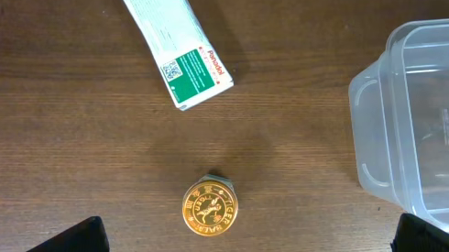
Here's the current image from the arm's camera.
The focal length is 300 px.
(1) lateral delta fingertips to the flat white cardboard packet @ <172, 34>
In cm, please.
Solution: Best guess: 6.6 cm left.
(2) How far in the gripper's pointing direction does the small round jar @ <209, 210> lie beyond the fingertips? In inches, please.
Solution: Something like 3.6 in.
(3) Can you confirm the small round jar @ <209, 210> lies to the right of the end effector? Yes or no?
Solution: No
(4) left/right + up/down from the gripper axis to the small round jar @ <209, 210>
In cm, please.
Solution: Go 3.1 cm left and 7.2 cm down.
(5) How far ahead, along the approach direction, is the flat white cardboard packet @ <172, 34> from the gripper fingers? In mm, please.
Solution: 179 mm from the fingertips.
